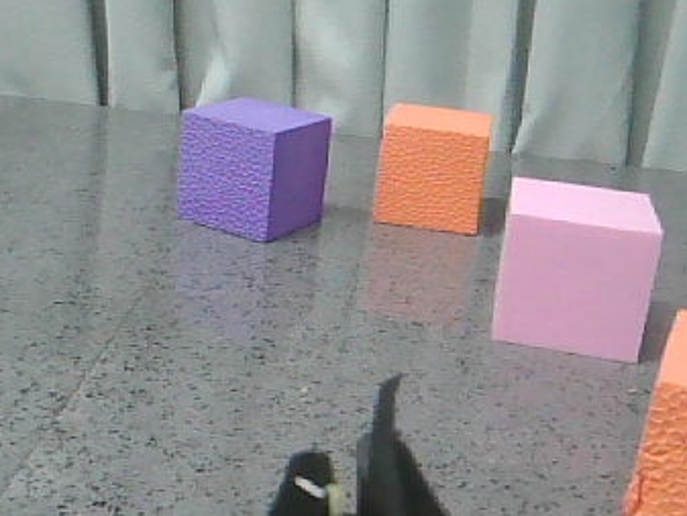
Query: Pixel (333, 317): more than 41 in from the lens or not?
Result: no
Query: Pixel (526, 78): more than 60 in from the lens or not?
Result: no
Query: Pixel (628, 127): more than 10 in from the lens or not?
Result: yes
